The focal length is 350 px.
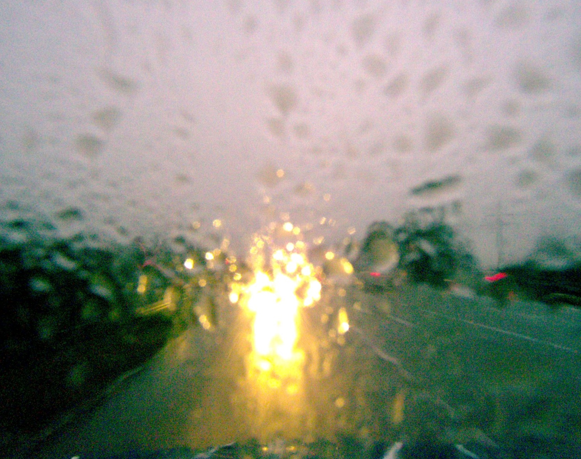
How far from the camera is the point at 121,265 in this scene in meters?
70.2

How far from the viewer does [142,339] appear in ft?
25.8

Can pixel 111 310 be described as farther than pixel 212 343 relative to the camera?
Yes

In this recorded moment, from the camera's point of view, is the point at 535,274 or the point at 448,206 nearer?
the point at 535,274

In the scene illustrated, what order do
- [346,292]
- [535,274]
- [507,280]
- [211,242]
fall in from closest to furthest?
[346,292], [507,280], [535,274], [211,242]

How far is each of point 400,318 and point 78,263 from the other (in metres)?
11.2

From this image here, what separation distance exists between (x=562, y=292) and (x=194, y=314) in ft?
86.7

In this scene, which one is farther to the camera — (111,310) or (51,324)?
(111,310)

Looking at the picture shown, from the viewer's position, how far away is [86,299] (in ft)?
36.7

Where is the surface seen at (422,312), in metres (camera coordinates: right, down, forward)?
(4.63, 2.93, 12.08)

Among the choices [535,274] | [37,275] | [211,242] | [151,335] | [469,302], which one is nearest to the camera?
[151,335]

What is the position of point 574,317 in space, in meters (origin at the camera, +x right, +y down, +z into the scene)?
(8.48, 2.65, 10.38)

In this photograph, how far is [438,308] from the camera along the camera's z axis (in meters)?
13.1

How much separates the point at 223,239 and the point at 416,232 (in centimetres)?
3665

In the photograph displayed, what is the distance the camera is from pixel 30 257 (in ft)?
31.2

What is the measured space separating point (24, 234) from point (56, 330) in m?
3.96

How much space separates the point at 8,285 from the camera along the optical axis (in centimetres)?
850

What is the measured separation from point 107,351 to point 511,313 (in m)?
12.0

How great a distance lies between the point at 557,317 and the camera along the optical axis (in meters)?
10.5

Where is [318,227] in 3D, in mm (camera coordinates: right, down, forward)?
(2907, -104, 37819)

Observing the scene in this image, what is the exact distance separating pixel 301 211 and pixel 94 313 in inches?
1119

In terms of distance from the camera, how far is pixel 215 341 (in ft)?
25.1

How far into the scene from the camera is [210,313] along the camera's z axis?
12637 millimetres
